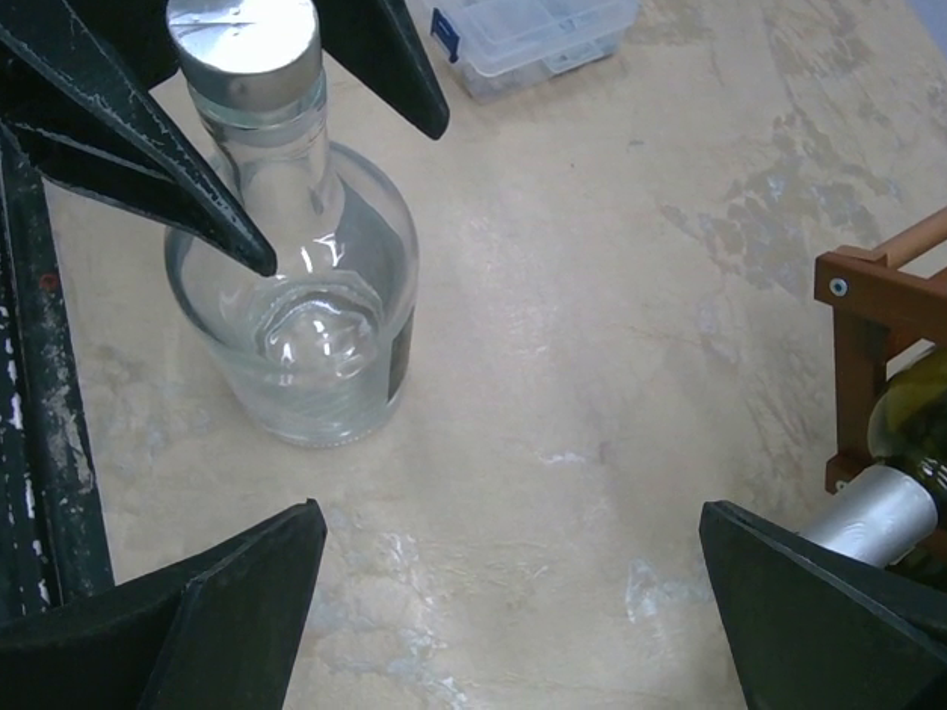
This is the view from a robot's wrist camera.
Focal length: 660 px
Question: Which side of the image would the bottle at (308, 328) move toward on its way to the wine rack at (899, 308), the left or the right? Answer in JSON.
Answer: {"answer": "right"}

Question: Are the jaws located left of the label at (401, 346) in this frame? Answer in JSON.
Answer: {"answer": false}

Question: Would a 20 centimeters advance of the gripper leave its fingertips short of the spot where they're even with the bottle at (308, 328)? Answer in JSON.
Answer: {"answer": false}

